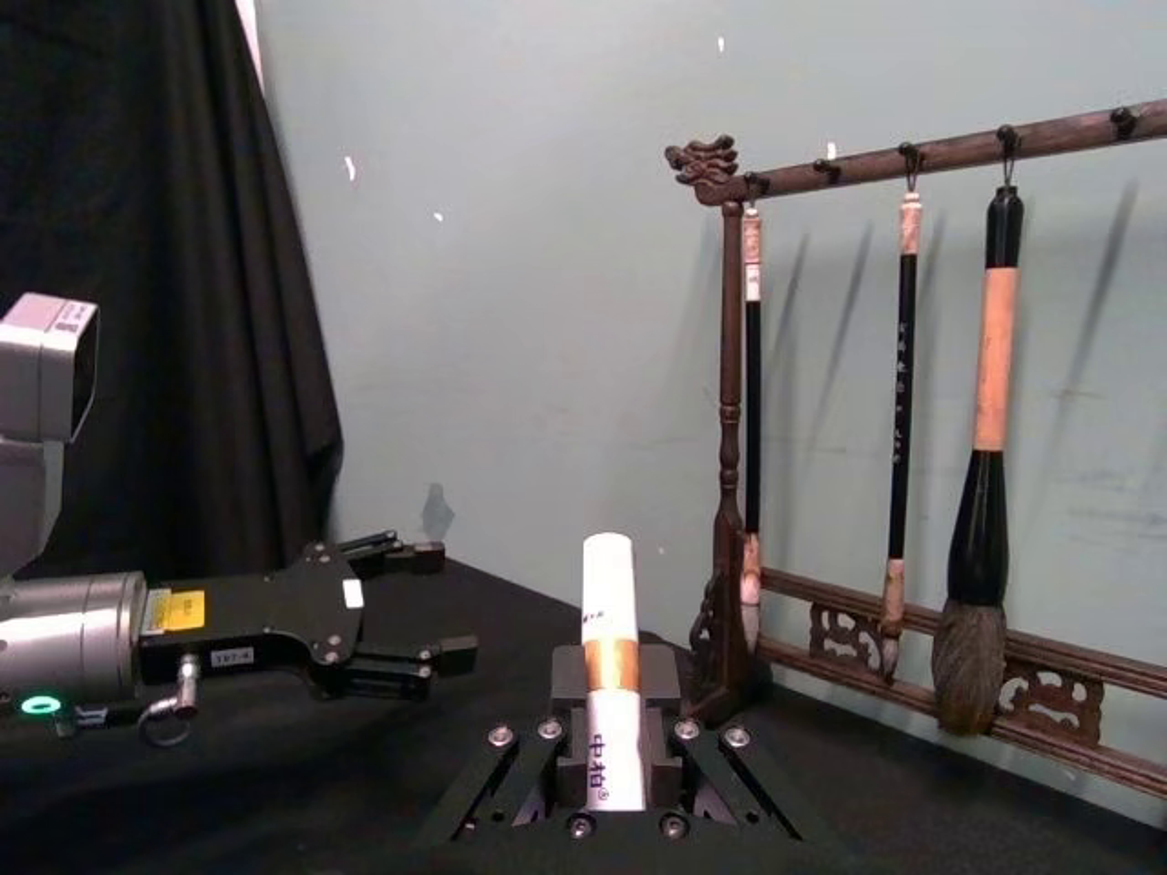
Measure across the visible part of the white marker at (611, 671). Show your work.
Real size: about 1.1 cm
Endpoints: (587, 672), (638, 671)
Size in the image = sqrt((638 - 587)^2 + (672 - 671)^2) = 51 px
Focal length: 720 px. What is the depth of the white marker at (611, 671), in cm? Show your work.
Distance = focal length * real size / size in the image = 720 * 1.1 / 51 = 15.5 cm
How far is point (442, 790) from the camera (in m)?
0.405
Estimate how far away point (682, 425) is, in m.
0.548
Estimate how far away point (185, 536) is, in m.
0.919
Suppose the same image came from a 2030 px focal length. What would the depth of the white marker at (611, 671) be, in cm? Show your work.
Distance = focal length * real size / size in the image = 2030 * 1.1 / 51 = 43.8 cm
